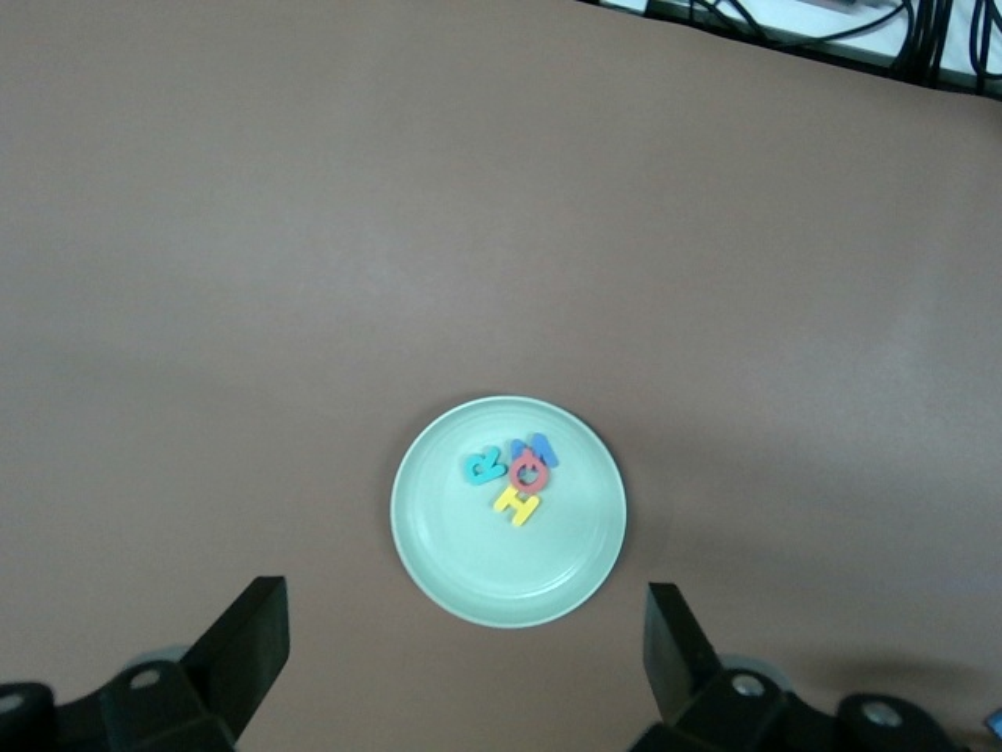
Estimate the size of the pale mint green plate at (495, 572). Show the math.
Actual span ≈ 19.9 cm
Edges: (392, 512), (625, 512)
Span in the image = 625 − 392 = 233 px
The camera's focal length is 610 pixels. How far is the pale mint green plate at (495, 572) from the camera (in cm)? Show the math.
Distance = focal length × actual span ÷ span in the image = 610 × 19.9 ÷ 233 = 52.1 cm
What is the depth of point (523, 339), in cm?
53.4
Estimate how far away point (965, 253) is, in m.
0.511
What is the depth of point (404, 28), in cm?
53.0
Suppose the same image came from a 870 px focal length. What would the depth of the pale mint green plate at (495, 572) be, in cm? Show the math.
Distance = focal length × actual span ÷ span in the image = 870 × 19.9 ÷ 233 = 74.3 cm
